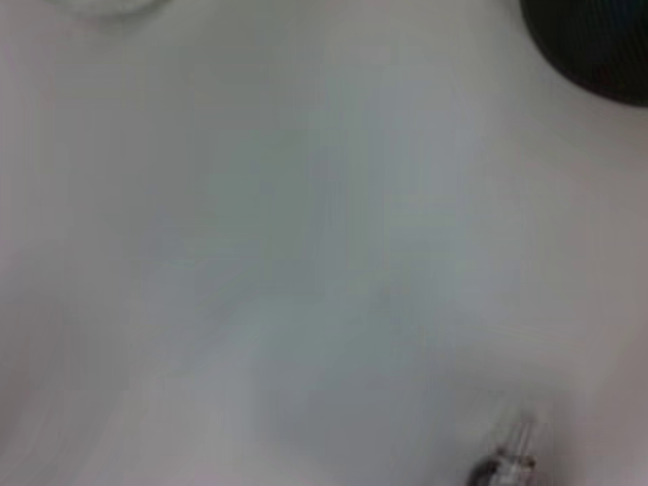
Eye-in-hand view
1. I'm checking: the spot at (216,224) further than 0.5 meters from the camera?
No.
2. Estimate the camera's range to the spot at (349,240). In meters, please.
Around 0.196 meters.
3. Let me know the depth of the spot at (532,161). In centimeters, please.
Around 18.9 centimeters.
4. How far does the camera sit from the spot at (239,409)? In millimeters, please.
Around 196 millimeters.
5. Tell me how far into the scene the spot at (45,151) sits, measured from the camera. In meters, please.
Around 0.215 meters.
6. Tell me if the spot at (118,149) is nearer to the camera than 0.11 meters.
No.
